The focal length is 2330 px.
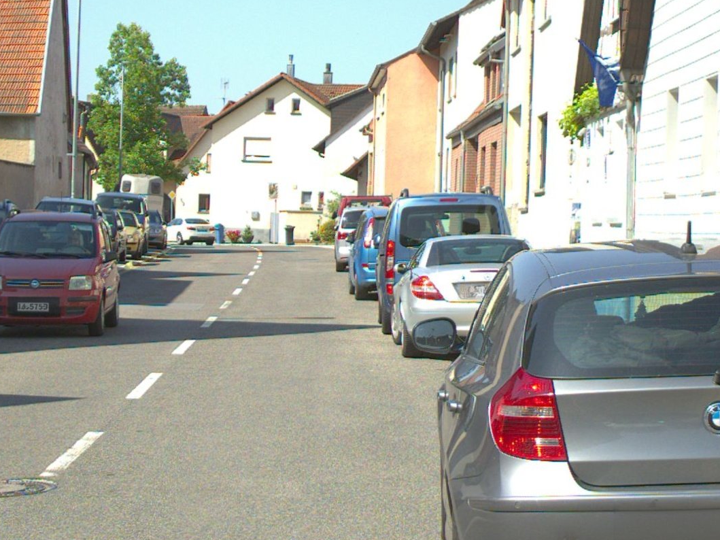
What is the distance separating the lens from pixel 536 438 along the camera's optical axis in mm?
7567

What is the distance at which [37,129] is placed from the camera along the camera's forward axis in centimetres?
7713

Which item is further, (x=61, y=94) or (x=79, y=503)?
(x=61, y=94)

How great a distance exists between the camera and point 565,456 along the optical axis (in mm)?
7503

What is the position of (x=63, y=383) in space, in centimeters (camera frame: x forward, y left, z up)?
(2056, 262, -100)

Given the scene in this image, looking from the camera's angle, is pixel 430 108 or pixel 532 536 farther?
pixel 430 108

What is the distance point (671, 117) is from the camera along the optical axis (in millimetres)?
27827

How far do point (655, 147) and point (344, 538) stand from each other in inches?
733

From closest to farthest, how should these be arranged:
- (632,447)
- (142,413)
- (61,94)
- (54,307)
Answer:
1. (632,447)
2. (142,413)
3. (54,307)
4. (61,94)

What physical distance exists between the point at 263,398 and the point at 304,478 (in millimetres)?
5824

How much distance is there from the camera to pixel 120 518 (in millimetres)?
11774

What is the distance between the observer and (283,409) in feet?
60.2

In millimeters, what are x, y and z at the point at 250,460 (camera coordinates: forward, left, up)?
(14691, 691, -1191)

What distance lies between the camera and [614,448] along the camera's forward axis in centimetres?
745

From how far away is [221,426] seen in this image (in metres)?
16.8

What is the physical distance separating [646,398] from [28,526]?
466 cm

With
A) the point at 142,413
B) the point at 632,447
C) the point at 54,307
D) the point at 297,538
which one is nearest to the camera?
the point at 632,447

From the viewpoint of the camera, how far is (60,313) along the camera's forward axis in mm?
28516

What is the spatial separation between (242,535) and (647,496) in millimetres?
4105

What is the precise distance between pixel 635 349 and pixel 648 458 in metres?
0.39

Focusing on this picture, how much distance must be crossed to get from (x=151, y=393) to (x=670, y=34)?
34.2 feet

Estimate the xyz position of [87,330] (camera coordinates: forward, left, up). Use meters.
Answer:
(29.40, 3.44, -0.76)

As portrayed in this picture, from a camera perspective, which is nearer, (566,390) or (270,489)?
(566,390)
